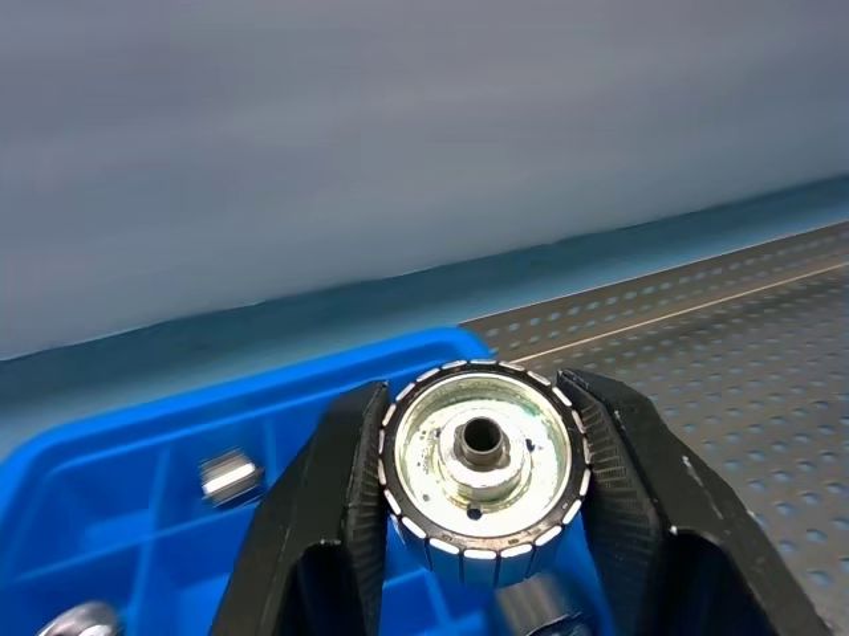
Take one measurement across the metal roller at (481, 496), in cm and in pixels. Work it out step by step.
Physical size ≈ 3.5 cm
Edges: (474, 585), (493, 360)
Size in pixels = √((493 − 474)² + (585 − 360)²) = 226 px
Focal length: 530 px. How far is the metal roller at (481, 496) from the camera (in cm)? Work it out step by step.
Distance = focal length × physical size / size in pixels = 530 × 3.5 / 226 = 8.2 cm
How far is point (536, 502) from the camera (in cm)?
7.7
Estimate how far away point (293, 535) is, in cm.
6.2
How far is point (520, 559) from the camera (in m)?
0.073
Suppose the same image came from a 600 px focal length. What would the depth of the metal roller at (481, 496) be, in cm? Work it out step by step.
Distance = focal length × physical size / size in pixels = 600 × 3.5 / 226 = 9.3 cm
